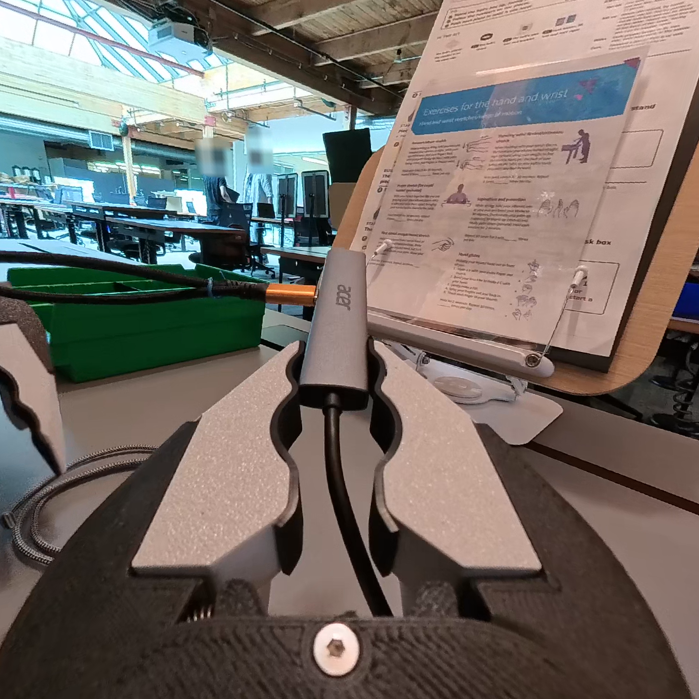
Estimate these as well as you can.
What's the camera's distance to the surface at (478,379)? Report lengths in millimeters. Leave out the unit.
553
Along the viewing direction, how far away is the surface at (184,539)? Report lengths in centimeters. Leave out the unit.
6.4
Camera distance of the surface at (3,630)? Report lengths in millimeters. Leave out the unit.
172
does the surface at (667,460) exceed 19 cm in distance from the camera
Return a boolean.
True
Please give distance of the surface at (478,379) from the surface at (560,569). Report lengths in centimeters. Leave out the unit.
51.4
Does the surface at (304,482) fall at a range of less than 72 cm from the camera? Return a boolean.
True
